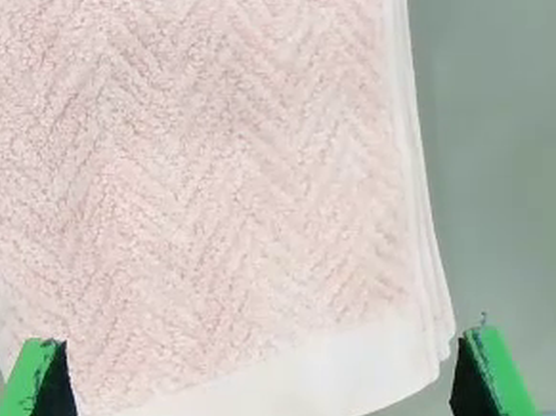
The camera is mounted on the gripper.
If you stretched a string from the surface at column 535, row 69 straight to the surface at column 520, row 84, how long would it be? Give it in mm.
16mm

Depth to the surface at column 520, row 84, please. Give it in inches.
15.1in

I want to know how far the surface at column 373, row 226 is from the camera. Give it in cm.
29.1cm

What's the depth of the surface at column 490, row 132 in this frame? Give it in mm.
377mm

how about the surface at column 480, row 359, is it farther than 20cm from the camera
No

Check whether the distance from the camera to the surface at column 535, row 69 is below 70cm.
Yes

